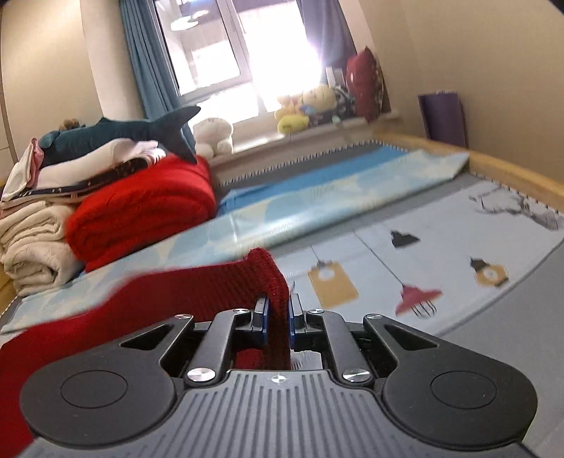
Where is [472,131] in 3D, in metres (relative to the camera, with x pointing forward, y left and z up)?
(0.929, -0.907, 0.498)

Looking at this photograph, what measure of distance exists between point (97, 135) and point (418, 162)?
123.6cm

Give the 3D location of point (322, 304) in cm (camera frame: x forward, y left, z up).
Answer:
(39.0, -6.3, -10.4)

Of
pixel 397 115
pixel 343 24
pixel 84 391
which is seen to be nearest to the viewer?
pixel 84 391

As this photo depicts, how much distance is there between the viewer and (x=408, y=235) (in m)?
0.476

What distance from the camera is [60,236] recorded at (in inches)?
30.48

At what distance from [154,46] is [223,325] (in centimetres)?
225.0

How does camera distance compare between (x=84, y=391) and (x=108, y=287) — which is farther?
(x=108, y=287)

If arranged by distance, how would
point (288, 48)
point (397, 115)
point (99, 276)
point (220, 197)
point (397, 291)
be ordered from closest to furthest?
1. point (397, 291)
2. point (99, 276)
3. point (220, 197)
4. point (397, 115)
5. point (288, 48)

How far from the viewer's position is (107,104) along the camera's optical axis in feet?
3.619

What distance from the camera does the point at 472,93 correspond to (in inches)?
31.99

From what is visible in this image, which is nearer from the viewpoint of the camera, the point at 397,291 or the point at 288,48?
the point at 397,291

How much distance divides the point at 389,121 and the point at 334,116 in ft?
0.991

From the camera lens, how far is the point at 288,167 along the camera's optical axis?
4.012 ft

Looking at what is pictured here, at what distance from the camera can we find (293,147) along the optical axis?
1256mm

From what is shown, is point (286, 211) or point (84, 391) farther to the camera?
point (286, 211)

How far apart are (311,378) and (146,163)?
968 mm

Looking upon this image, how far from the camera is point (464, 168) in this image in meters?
0.643

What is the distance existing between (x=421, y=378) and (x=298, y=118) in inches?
53.31

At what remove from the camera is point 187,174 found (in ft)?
2.776

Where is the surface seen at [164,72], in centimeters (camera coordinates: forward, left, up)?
(156.0, 87.7, 123.6)

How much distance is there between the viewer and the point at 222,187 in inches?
47.66

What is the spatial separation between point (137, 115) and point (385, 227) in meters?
1.772
